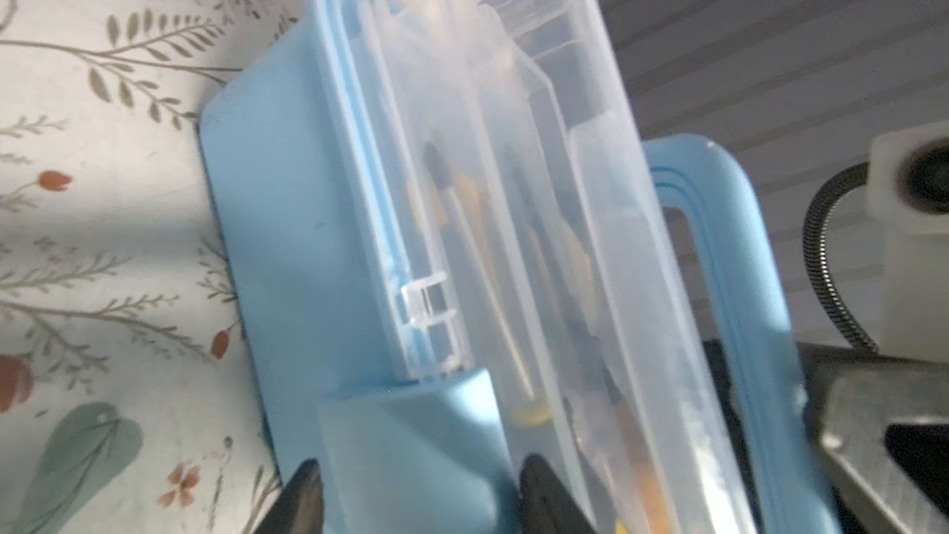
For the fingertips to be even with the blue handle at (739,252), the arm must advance 1.0 inches.
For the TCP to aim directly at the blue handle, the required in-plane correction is 3.0 inches right and 1.6 inches up.
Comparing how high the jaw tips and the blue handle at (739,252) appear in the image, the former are lower.
